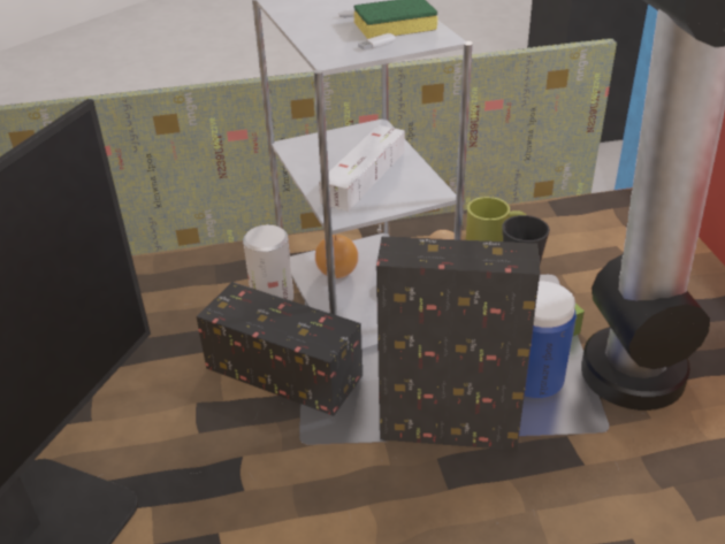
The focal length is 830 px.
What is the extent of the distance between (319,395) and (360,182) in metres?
0.286

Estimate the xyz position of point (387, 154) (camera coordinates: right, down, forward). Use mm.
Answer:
(34, -163, 1152)

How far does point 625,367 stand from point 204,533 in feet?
1.890

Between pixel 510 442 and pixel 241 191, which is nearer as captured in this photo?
pixel 510 442

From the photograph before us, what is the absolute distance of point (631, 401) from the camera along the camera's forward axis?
1.086 m

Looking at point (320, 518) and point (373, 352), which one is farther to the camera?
point (373, 352)

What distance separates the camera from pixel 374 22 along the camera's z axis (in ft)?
3.198

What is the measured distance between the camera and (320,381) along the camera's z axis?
107.2cm

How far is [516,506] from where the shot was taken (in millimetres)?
983

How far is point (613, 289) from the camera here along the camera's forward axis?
1.065m

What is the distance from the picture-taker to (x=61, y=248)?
0.884 m

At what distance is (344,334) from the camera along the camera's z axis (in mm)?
1084

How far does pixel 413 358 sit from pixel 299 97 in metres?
0.755

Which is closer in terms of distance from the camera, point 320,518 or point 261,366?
point 320,518

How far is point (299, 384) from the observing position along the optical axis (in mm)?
1098

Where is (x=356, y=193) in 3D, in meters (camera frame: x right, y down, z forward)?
(-0.008, -0.103, 1.095)

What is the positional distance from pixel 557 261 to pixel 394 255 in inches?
21.05
